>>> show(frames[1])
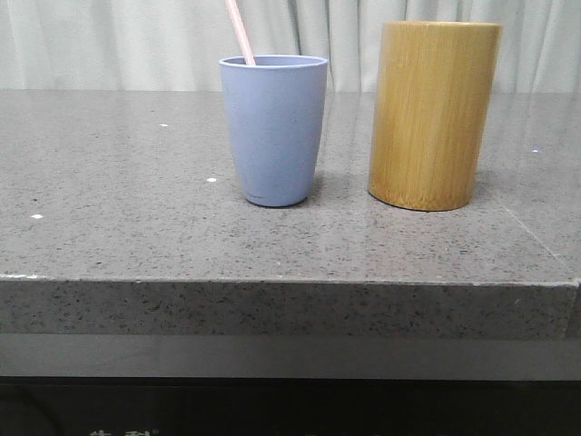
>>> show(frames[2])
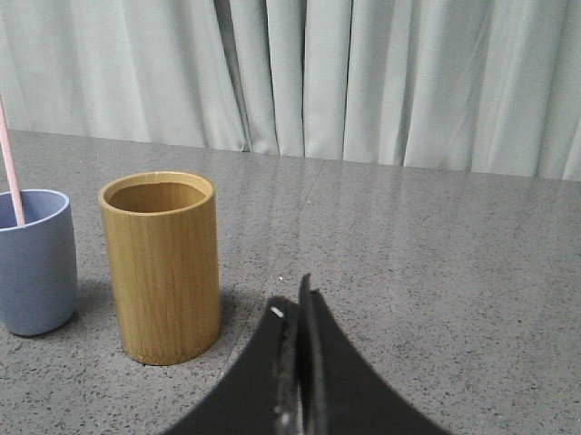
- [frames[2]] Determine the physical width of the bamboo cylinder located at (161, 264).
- Somewhere near 7.8 cm.
